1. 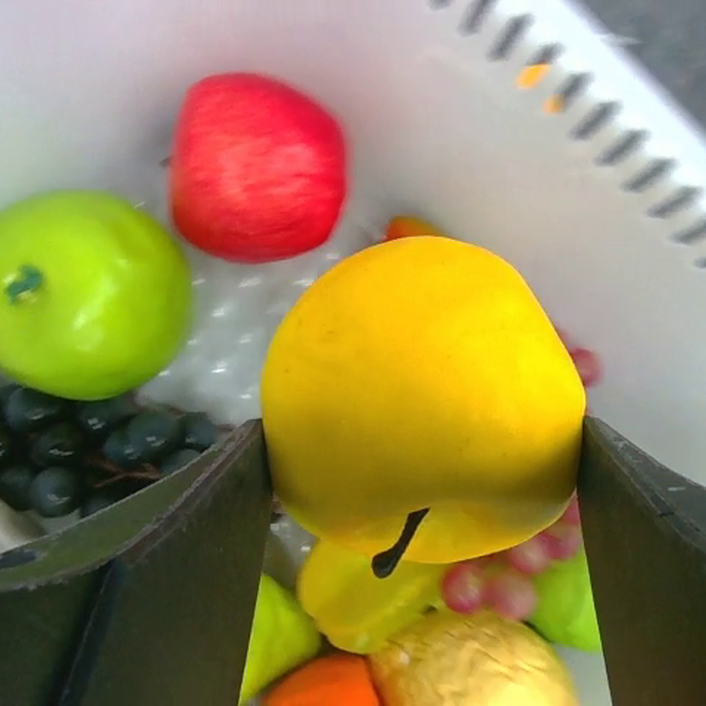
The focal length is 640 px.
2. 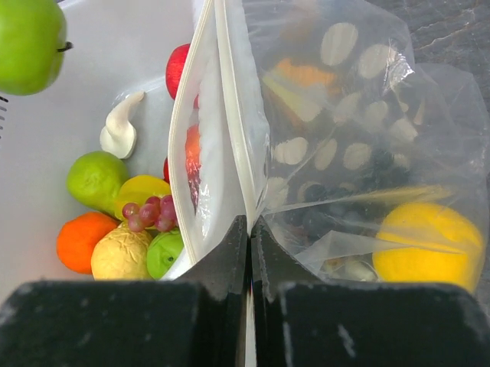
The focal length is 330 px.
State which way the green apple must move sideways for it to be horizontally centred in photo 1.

right

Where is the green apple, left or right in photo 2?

left

